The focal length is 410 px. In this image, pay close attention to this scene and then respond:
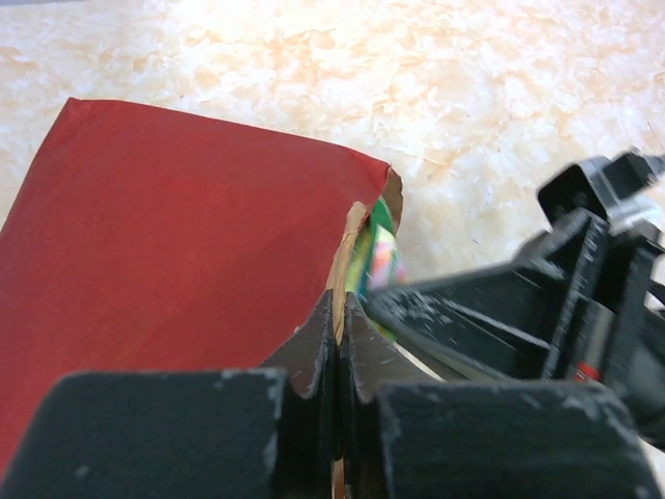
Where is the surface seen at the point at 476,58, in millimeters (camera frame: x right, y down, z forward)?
(162, -224, 470)

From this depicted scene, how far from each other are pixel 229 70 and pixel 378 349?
42.8 cm

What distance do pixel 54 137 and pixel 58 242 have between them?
0.094 metres

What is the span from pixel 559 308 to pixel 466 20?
0.431 m

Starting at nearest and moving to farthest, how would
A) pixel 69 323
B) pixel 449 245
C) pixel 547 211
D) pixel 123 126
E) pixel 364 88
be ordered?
pixel 547 211
pixel 69 323
pixel 123 126
pixel 449 245
pixel 364 88

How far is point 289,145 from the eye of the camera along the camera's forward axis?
0.353 metres

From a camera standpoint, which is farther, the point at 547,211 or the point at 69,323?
the point at 69,323

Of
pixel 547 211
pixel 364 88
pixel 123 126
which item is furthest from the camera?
pixel 364 88

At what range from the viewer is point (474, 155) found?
1.442 ft

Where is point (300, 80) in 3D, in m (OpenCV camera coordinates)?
(-0.041, -0.186, 0.445)

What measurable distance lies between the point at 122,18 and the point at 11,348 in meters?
0.364

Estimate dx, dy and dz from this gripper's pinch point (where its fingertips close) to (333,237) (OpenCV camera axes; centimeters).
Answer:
(-0.5, -2.9, 17.3)

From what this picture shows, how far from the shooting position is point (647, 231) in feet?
0.586

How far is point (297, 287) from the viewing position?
1.020ft

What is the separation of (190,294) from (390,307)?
7.36 inches

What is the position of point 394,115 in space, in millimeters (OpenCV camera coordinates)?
(62, -147, 443)

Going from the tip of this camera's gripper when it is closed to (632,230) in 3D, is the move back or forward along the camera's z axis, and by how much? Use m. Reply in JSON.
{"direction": "forward", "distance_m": 0.035}

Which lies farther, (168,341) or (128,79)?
(128,79)

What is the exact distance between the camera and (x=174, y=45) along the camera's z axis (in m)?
0.443

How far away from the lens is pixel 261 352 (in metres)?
0.302

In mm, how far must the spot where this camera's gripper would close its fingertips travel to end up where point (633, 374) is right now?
133

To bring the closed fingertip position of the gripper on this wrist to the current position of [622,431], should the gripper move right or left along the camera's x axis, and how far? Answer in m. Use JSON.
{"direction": "right", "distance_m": 0.023}

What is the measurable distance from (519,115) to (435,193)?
14.2 cm

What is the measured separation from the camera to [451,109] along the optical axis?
1.479ft

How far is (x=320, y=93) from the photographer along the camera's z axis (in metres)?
0.443

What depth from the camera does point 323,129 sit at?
1.420ft

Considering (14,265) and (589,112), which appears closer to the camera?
(14,265)
